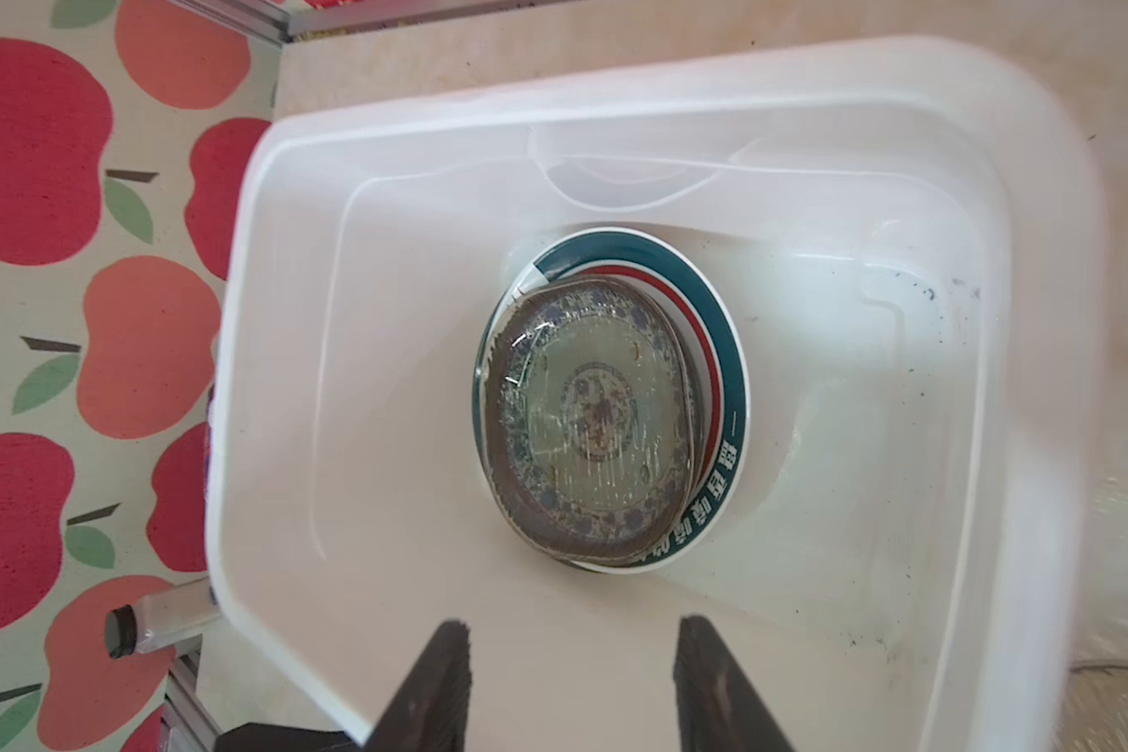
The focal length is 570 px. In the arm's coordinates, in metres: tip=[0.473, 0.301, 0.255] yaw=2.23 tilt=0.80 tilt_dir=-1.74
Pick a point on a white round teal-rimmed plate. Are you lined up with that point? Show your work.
White round teal-rimmed plate: at (728, 375)
Going straight down, the gripper lands at: (832, 468)
Offset right in the image ~ -0.038 m
Offset up in the image ~ 0.044 m
Image right, in the arm's axes = (cos(yaw), sin(yaw)) = (cos(2.23), sin(2.23)) = (-0.612, 0.790)
Image up, in the arm's axes = (-sin(yaw), cos(yaw)) = (-0.790, -0.612)
Move = offset right * image right + offset up * image up = -0.038 * (-0.612, 0.790) + 0.044 * (-0.790, -0.612) = (-0.012, -0.057) m
Goal = tip + move = (0.473, 0.301) + (-0.012, -0.057) = (0.461, 0.244) m
Length of the move = sqrt((-0.012)**2 + (-0.057)**2) = 0.058 m
Lined up (within 0.02 m)? 0.058 >= 0.02, so no
